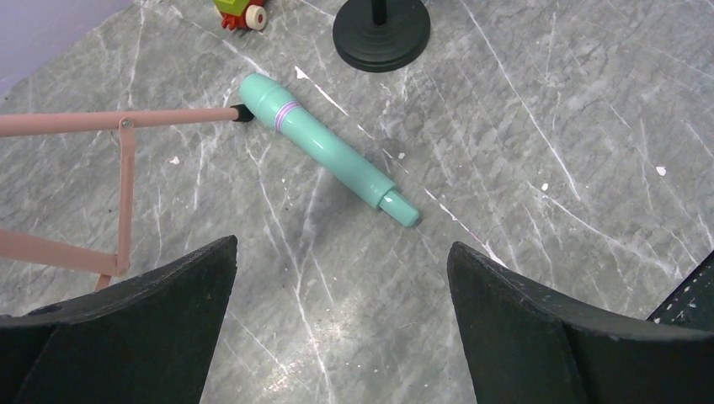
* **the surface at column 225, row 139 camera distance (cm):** 42
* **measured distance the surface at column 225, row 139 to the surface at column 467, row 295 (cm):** 37
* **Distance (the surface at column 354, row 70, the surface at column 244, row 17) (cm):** 16
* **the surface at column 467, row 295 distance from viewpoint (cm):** 12
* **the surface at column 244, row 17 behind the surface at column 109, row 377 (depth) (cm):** 37
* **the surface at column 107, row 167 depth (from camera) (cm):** 43
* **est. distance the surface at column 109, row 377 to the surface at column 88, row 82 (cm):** 54
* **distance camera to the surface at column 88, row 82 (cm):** 48
